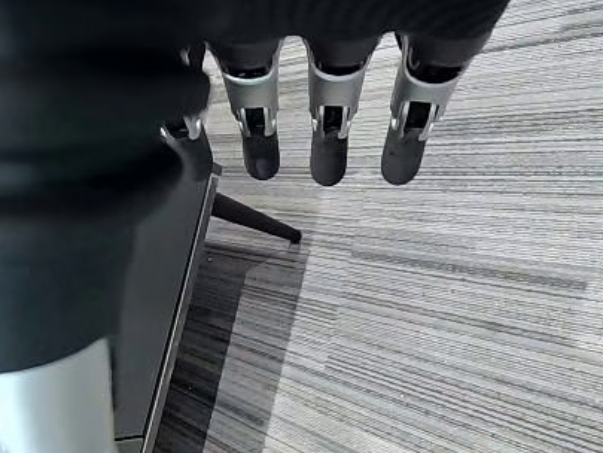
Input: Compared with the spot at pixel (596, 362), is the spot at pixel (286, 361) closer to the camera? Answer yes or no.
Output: no
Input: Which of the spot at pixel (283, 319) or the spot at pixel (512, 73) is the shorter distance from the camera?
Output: spot at pixel (512, 73)
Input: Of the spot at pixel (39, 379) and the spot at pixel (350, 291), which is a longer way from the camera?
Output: spot at pixel (350, 291)
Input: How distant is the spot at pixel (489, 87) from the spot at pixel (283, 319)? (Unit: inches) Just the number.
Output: 18.1
